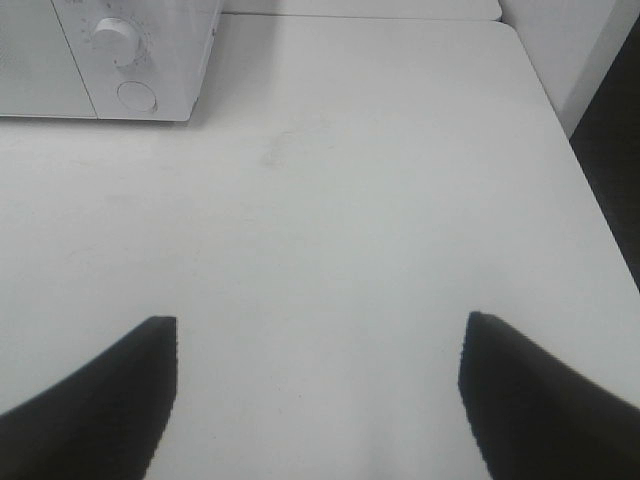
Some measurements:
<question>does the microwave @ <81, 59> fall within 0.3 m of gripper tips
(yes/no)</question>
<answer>no</answer>
